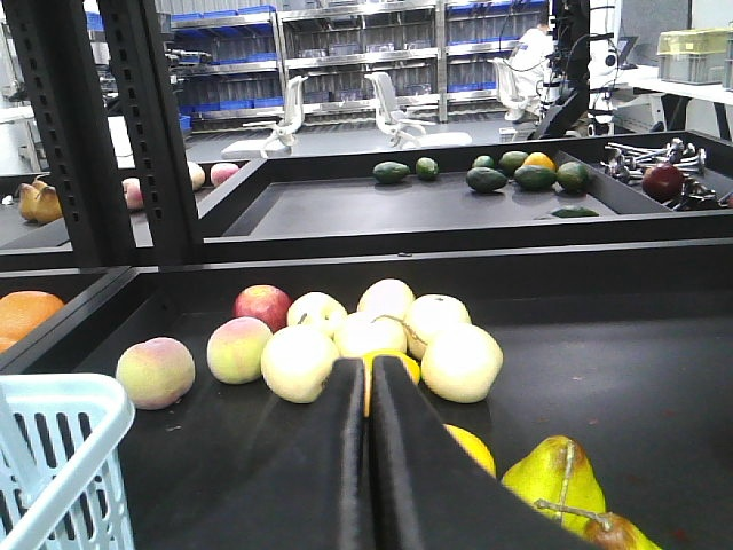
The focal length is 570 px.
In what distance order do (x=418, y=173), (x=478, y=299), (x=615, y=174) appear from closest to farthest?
(x=478, y=299)
(x=615, y=174)
(x=418, y=173)

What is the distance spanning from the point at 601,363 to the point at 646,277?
0.21 m

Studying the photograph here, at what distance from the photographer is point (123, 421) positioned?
35.9 cm

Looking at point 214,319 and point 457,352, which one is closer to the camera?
point 457,352

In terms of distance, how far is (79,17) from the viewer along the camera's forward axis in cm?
80.7

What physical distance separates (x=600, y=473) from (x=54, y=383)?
432 mm

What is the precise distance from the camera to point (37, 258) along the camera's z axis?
961 millimetres

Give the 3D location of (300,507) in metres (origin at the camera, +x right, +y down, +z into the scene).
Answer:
(-0.007, 0.029, 0.066)

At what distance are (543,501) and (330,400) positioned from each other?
314mm

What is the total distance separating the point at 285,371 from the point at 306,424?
505 millimetres

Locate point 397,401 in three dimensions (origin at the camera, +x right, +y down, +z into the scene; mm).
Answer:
(6, 24, 95)

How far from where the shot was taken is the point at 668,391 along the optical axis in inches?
22.89

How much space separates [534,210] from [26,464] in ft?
3.27

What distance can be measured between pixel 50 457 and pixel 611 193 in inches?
43.02

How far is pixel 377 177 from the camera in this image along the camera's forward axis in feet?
4.86

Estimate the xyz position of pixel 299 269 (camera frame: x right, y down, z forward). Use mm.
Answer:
(-91, 18, 808)

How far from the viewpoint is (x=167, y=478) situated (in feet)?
1.71

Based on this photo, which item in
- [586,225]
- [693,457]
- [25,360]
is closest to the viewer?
[693,457]

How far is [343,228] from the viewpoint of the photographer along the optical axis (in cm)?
115.4

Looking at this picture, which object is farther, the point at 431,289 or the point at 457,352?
the point at 431,289

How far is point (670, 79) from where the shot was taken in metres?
2.66

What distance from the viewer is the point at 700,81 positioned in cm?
247.8

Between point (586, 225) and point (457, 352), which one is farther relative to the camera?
point (586, 225)
